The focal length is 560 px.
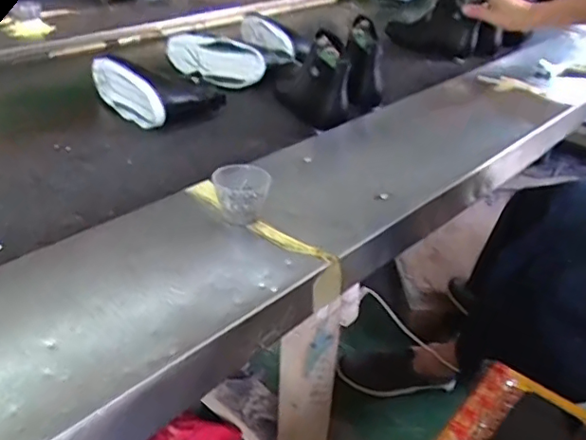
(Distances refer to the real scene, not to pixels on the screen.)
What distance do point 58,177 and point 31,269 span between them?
26.9 centimetres

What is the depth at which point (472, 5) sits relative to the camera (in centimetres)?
127.8

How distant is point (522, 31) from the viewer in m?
1.41

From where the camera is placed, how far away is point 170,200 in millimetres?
662

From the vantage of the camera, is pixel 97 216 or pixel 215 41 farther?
pixel 215 41

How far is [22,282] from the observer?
0.53 meters

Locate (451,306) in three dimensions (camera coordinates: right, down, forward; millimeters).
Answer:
(413, 225, 1449)

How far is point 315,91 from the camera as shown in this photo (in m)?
0.94

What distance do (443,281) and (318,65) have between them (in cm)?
93.7

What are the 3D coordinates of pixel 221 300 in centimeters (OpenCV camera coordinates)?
(-6.8, 7.6, 52.8)

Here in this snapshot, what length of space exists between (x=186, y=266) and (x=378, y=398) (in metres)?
0.88

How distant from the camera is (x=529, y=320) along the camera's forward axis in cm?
106.2

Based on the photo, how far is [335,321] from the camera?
919mm

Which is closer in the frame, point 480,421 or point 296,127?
point 480,421

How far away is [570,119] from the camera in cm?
98.1

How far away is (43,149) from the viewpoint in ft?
2.83

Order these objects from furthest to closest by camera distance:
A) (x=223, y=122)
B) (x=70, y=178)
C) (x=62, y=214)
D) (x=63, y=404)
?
(x=223, y=122)
(x=70, y=178)
(x=62, y=214)
(x=63, y=404)

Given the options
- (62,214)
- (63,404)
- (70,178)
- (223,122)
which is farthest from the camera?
(223,122)

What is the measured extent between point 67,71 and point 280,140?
593 mm

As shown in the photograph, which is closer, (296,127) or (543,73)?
(296,127)

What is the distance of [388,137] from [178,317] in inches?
37.31

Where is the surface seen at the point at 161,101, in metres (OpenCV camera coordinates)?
(-0.208, -0.187, 0.883)

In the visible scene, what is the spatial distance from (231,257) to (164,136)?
390mm
